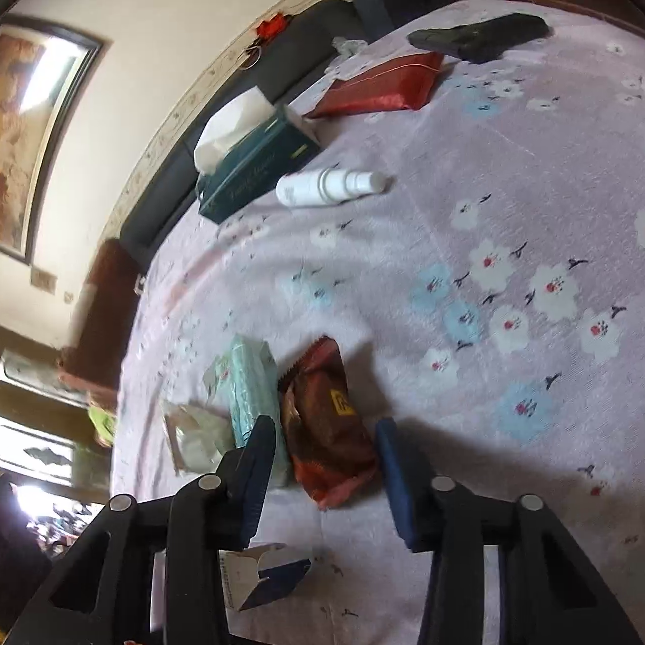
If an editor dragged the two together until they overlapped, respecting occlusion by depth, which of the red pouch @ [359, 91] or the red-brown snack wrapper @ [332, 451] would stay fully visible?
The red-brown snack wrapper.
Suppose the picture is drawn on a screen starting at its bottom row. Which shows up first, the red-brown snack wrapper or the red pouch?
The red-brown snack wrapper.
